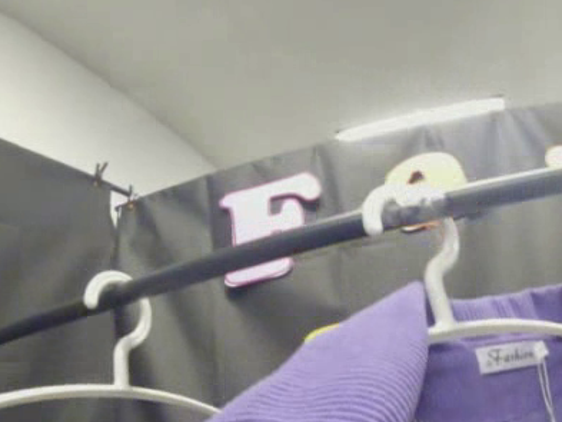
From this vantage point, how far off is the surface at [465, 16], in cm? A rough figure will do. ~226 cm
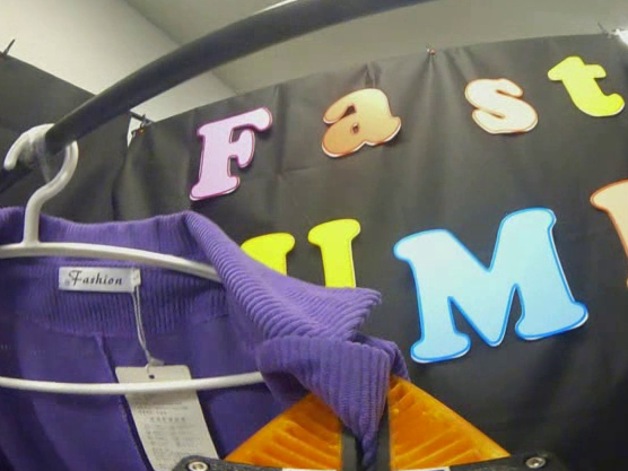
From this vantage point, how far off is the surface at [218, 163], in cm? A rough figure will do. ~106 cm
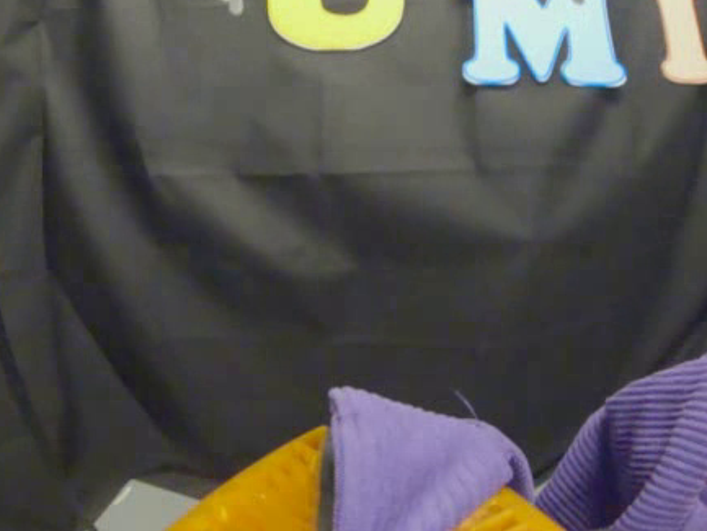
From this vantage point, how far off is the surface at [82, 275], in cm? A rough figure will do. ~94 cm
